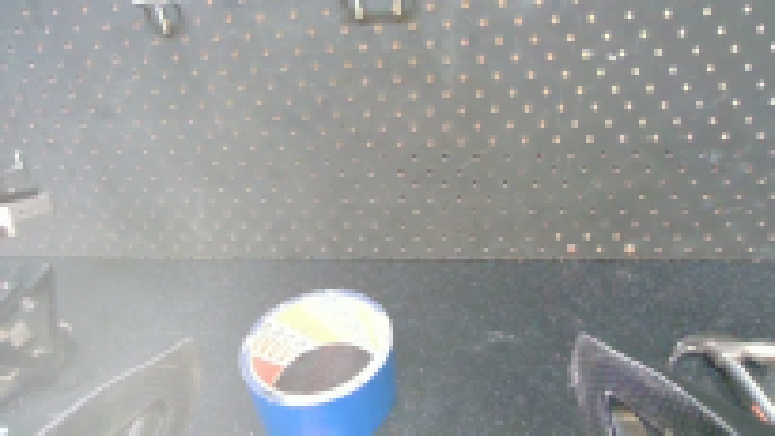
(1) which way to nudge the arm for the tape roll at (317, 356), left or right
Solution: left
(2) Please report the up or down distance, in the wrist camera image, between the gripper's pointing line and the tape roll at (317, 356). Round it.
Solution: 15 cm down
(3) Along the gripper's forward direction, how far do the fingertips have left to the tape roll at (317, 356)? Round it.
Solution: approx. 14 cm
